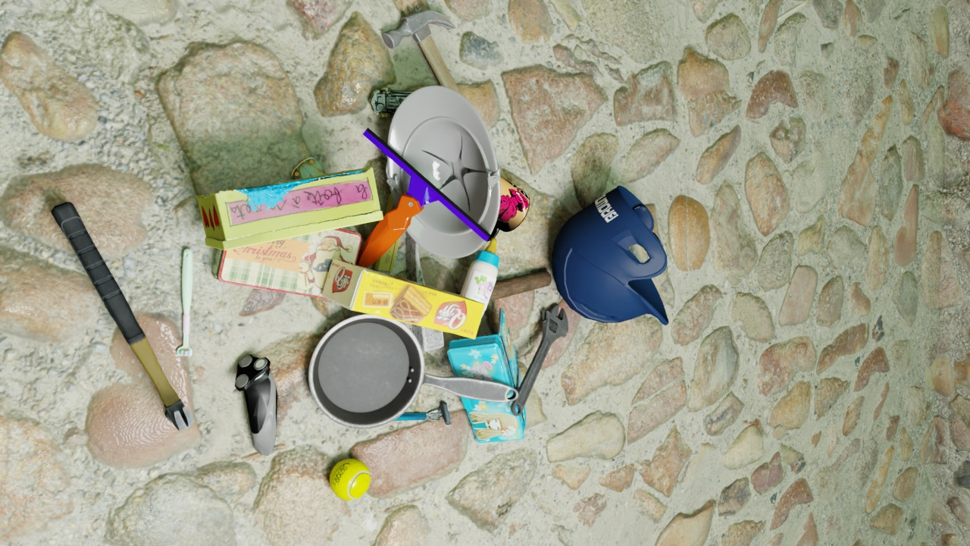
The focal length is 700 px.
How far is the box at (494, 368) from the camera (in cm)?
127.4
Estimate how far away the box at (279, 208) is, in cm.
95.0
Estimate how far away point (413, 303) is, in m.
1.050
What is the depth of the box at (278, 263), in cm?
104.4
